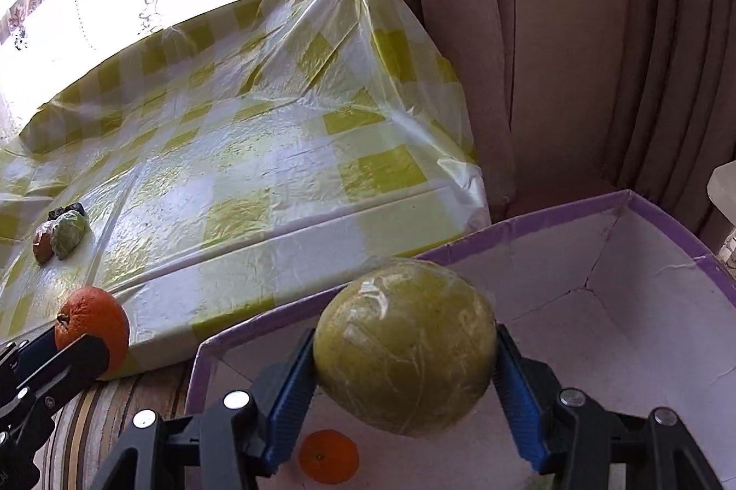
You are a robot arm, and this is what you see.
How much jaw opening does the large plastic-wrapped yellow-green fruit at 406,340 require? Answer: 5.4 cm
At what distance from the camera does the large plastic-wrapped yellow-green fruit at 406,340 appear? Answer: 8.8 cm
